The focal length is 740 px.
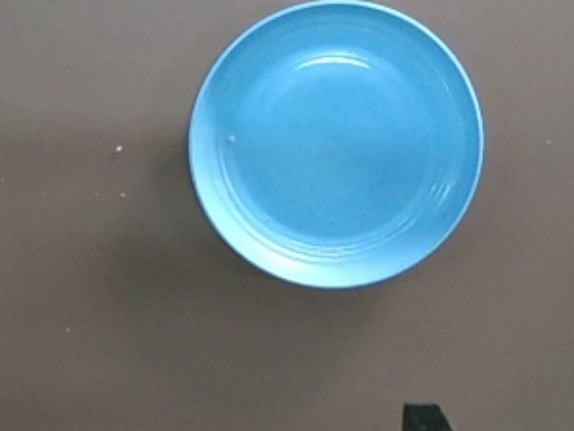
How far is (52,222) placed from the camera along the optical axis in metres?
0.527

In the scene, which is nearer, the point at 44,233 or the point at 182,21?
the point at 182,21

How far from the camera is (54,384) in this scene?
22.04 inches

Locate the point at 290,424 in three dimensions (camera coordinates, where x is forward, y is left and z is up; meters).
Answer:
(0.580, -0.002, -0.157)

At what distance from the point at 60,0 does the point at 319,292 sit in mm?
278

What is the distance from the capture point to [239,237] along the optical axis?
0.517 m

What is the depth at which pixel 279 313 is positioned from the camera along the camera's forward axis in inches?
21.90

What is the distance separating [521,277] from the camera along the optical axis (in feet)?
1.839

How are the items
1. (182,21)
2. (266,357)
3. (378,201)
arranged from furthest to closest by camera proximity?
1. (266,357)
2. (378,201)
3. (182,21)

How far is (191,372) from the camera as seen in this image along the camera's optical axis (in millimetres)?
564

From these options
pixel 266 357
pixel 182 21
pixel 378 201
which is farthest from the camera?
pixel 266 357

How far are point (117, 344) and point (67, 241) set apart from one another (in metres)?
0.086

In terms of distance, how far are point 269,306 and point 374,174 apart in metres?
0.124

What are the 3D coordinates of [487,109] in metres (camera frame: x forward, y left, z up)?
(0.526, -0.140, 0.075)

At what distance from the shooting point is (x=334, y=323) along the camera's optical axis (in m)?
0.561

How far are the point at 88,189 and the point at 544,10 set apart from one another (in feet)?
1.123

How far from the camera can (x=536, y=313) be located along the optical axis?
1.865 feet

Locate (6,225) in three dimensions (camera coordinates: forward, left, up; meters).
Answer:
(0.525, 0.203, -0.008)

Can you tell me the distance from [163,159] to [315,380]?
202mm

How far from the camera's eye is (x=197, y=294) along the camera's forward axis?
1.798 ft

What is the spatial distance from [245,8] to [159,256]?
18.8cm

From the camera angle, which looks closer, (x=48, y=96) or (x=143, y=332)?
(x=48, y=96)

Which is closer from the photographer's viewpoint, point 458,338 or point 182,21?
point 182,21
